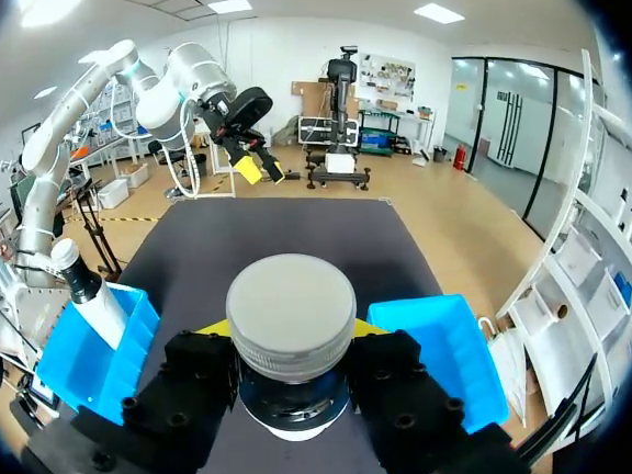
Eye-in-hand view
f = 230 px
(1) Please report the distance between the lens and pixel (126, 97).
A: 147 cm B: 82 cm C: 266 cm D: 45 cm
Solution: C
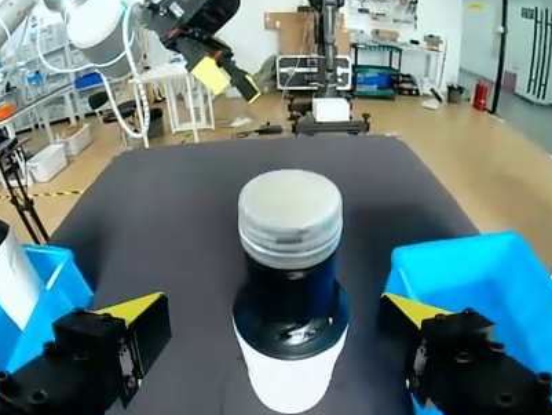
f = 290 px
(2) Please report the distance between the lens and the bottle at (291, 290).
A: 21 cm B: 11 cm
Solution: B
